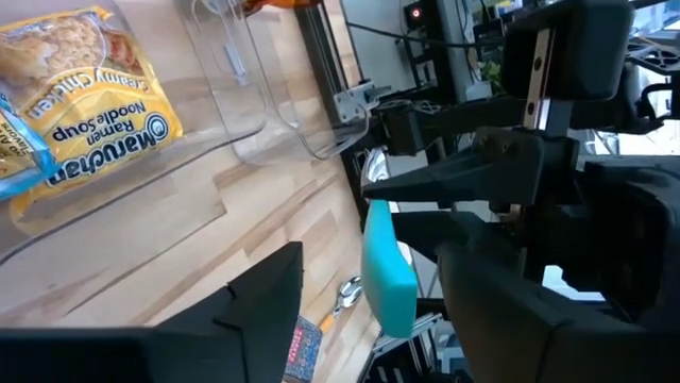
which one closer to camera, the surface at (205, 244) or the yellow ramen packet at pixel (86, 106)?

The yellow ramen packet at pixel (86, 106)

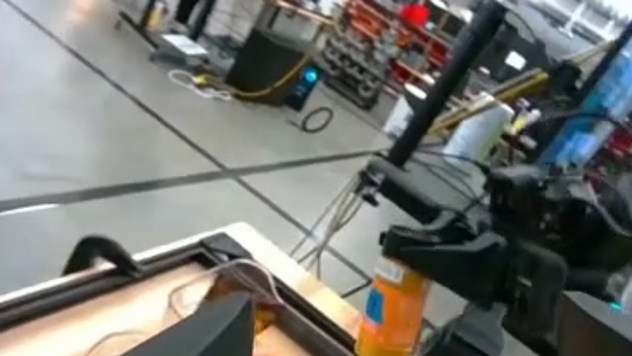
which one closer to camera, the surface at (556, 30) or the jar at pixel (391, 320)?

The jar at pixel (391, 320)

